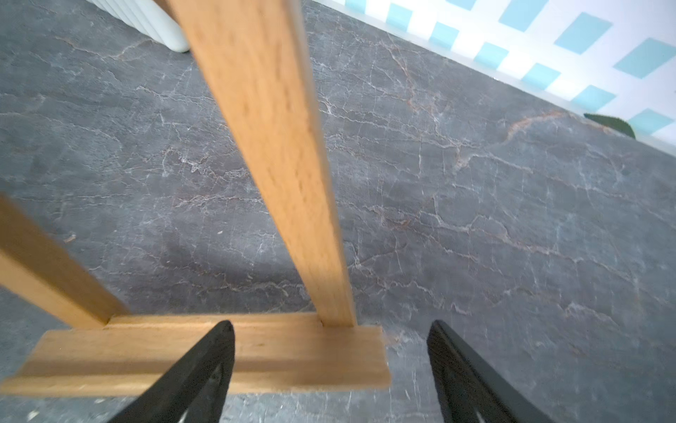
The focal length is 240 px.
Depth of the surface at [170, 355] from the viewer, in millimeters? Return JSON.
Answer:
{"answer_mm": 124}
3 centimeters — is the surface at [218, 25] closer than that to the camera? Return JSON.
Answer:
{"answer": false}
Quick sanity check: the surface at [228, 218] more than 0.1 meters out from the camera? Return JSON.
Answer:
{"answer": true}
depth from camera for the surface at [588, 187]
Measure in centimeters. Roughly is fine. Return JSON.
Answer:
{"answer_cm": 24}
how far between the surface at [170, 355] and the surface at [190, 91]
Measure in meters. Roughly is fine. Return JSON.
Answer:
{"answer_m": 0.25}
